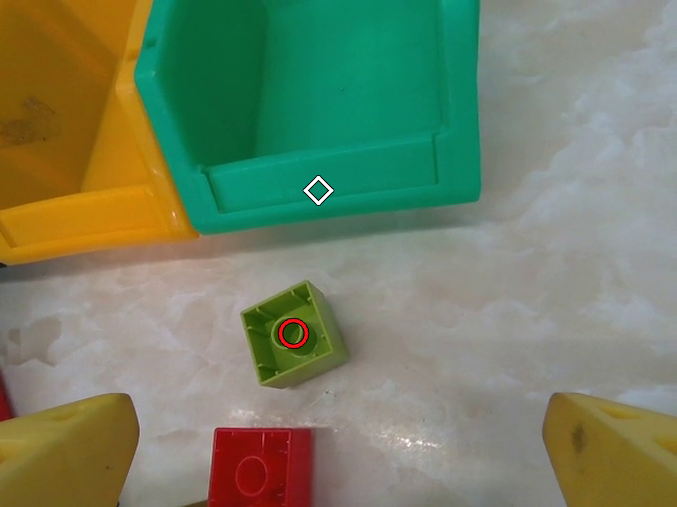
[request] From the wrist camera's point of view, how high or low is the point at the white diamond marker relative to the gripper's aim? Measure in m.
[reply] 0.025 metres up
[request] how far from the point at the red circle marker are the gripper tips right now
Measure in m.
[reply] 0.081 metres
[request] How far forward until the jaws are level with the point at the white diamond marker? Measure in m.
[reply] 0.091 metres
